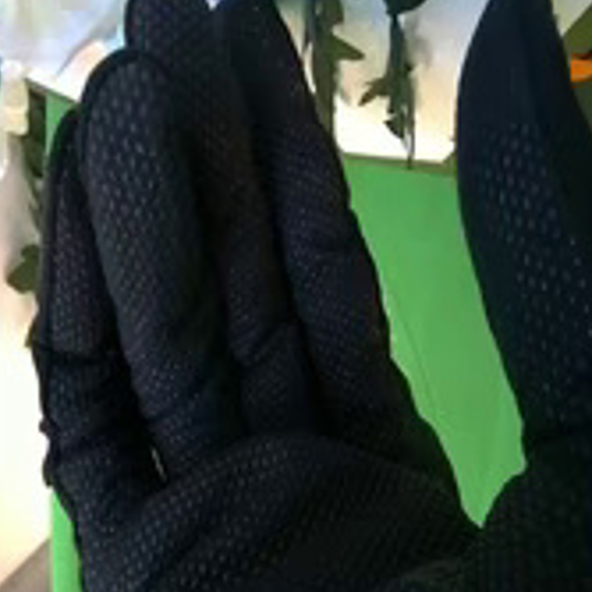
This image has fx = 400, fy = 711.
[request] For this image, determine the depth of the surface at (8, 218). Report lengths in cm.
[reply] 287.1 centimeters
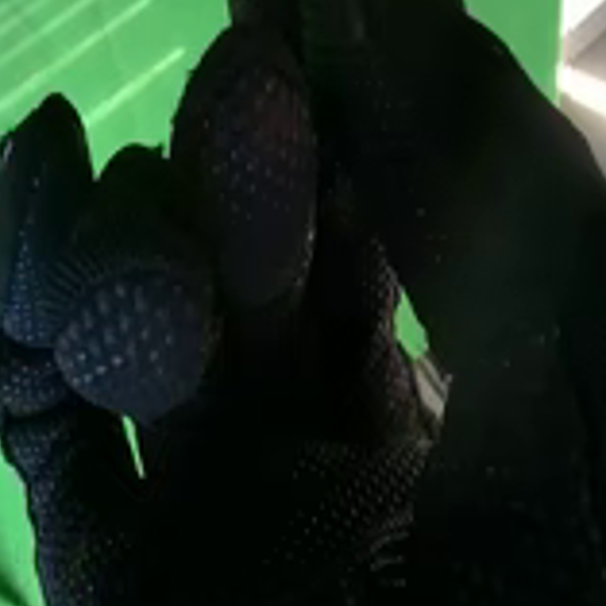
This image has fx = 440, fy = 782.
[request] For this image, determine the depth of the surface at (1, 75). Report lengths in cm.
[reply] 61.3 centimeters
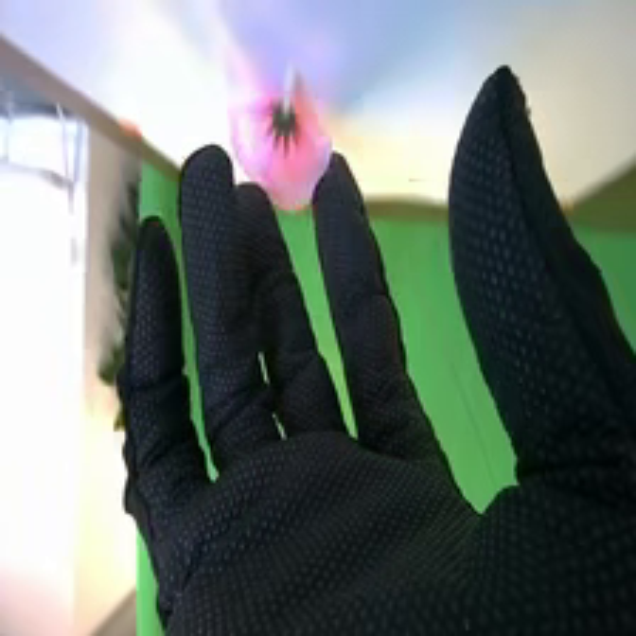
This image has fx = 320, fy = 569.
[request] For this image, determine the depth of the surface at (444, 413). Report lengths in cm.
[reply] 65.0 centimeters
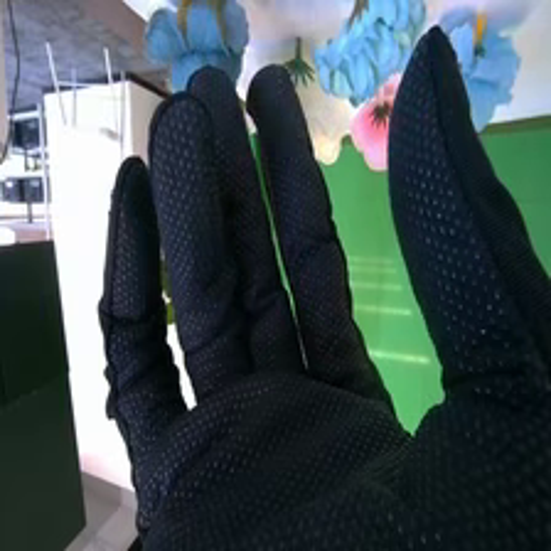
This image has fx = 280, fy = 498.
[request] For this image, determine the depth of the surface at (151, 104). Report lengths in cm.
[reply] 309.3 centimeters
